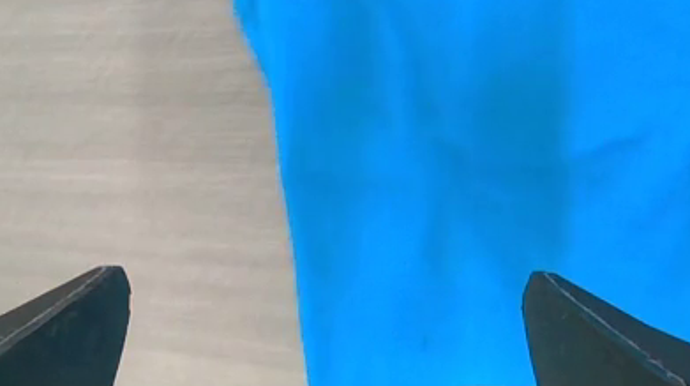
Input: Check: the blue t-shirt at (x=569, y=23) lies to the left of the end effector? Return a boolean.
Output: false
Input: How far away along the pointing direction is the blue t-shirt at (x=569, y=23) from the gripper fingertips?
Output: 3.9 inches
